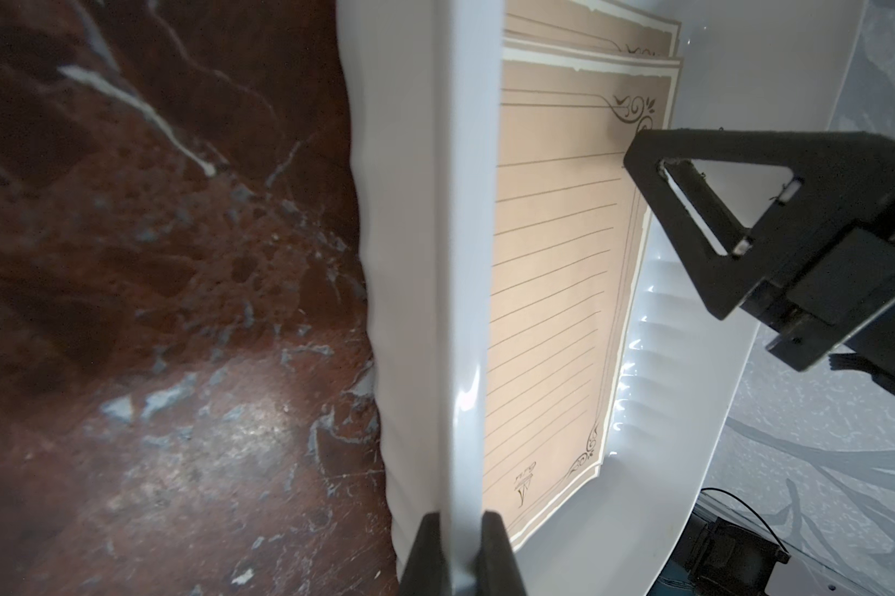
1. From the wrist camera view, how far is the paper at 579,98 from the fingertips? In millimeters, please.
around 157 millimetres
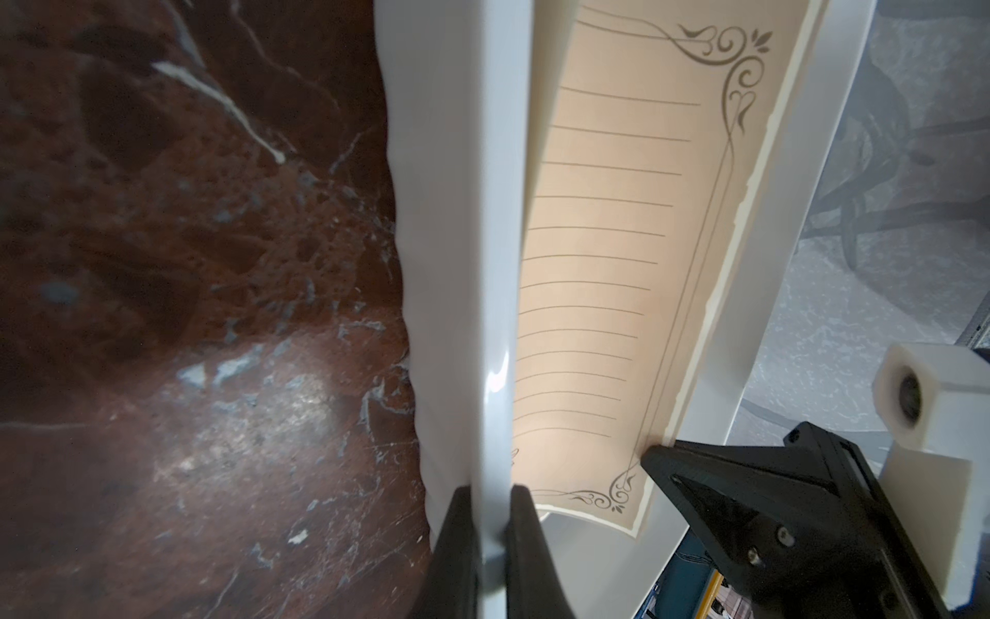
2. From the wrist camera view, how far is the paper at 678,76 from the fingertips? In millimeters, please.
around 161 millimetres
